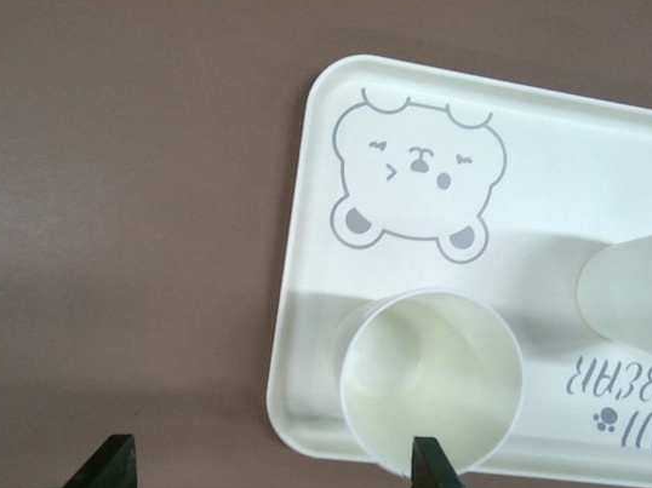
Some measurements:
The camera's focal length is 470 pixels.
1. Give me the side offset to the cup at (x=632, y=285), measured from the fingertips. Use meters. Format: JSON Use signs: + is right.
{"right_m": 0.178}
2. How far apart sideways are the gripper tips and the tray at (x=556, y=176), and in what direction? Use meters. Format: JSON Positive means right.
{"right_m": 0.161}
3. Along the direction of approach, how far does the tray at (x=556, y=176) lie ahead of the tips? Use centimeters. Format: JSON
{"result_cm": 12.5}
